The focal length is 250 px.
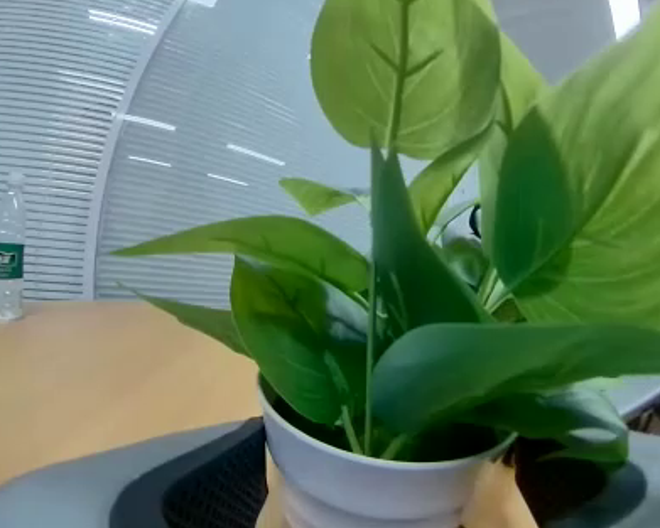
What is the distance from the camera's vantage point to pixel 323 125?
1.00 meters

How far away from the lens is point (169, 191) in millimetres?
739

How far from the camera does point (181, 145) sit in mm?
742

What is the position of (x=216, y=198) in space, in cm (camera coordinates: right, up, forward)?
(-36.3, 21.1, 81.7)

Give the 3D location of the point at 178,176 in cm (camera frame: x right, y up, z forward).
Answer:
(-46.4, 26.8, 74.8)

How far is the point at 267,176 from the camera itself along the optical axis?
0.90m

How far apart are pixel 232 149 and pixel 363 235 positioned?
61.0 cm

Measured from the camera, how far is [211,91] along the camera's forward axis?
30.20 inches

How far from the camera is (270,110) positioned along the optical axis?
2.894 ft

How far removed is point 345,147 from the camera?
1063 millimetres

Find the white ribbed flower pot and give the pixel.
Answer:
(367, 503)

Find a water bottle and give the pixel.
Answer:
(7, 257)

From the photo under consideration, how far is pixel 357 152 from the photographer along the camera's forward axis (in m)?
1.10
